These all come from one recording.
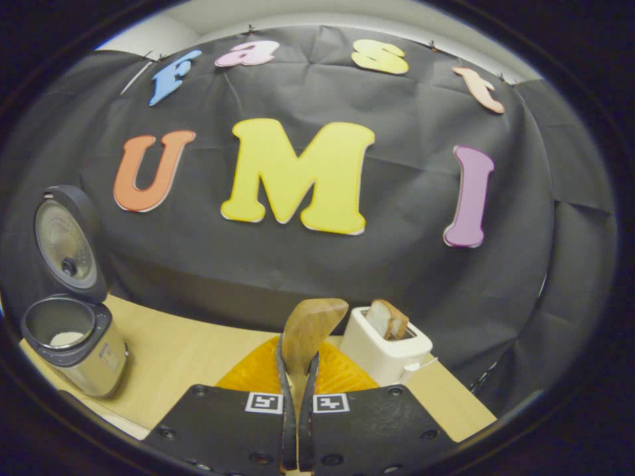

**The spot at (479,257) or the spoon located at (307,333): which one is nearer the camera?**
spoon located at (307,333)

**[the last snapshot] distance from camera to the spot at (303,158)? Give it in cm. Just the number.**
50.3

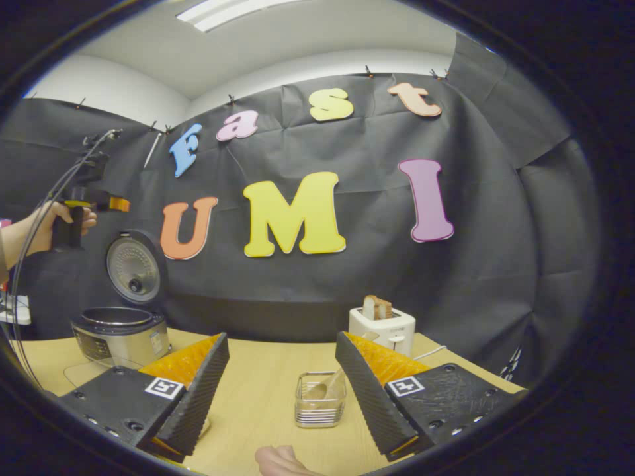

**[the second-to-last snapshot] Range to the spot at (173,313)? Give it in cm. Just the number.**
53.1

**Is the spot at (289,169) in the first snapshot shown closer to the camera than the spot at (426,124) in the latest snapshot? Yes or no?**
yes

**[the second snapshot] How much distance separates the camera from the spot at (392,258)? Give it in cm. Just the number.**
66.4

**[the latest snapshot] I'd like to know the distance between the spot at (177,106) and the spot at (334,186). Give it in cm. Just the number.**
177.8

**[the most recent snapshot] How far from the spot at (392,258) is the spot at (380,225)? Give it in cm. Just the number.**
12.6

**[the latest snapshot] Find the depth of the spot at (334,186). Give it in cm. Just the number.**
75.3

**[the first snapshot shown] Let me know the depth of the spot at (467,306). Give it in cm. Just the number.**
51.3

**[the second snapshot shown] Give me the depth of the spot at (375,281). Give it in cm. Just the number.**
66.4

